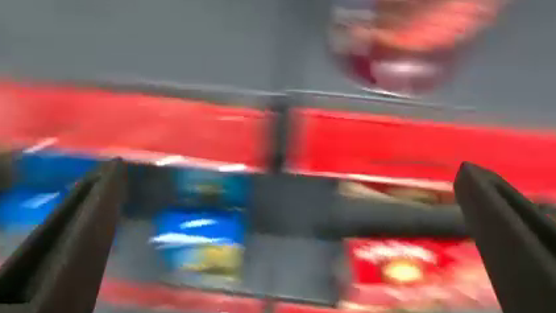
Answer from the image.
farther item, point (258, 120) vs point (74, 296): Point (258, 120).
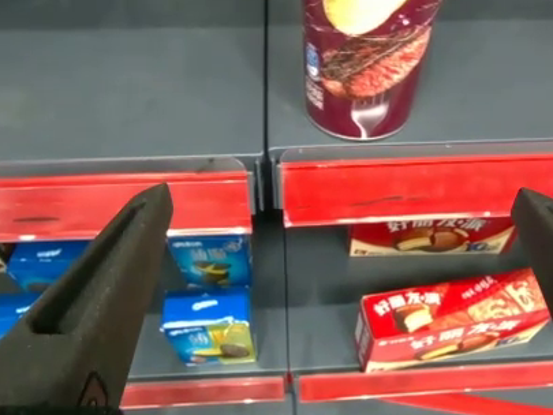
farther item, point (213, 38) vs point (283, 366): Point (283, 366).
